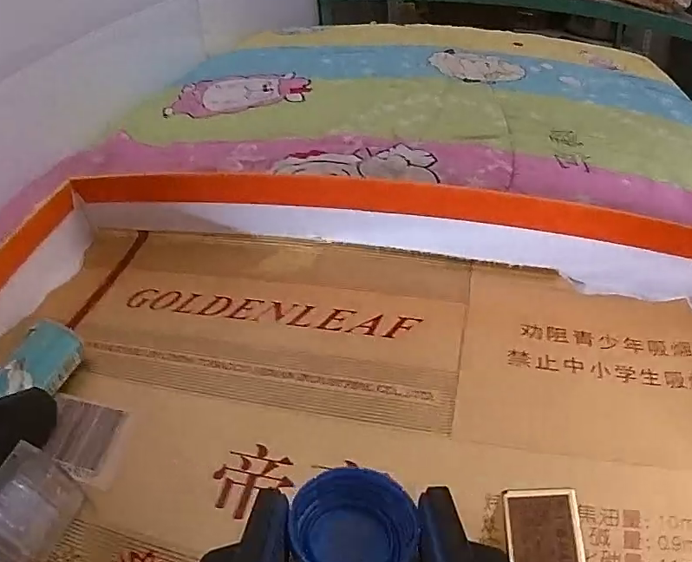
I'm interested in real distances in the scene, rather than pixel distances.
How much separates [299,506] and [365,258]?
11.9cm

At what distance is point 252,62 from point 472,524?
0.476m

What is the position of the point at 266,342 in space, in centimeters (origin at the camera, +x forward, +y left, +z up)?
(17.9, 2.7, -2.1)

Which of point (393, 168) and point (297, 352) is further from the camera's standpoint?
point (393, 168)

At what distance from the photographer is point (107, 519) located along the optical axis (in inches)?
5.01

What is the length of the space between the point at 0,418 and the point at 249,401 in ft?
0.253

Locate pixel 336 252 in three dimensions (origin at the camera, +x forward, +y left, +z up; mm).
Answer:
(216, 4, 11)

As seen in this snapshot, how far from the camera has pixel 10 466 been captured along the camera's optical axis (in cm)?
12.0

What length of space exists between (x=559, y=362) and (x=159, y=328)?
0.466 ft

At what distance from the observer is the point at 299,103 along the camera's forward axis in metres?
0.372

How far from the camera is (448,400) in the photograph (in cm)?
15.5

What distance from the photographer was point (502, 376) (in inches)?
6.32

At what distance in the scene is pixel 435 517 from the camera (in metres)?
0.096

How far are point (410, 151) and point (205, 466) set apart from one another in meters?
0.212

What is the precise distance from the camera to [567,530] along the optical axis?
10.1 cm

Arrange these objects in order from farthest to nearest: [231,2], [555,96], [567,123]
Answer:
[231,2], [555,96], [567,123]

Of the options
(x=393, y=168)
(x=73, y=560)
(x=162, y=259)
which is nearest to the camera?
(x=73, y=560)

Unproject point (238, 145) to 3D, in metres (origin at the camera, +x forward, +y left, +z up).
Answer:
(0.319, 0.066, 0.085)

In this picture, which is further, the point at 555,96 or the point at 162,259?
the point at 555,96

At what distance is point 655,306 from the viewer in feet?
0.598

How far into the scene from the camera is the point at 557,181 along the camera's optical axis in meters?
0.267

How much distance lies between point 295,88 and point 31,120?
20.4 cm

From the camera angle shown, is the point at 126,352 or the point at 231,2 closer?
the point at 126,352
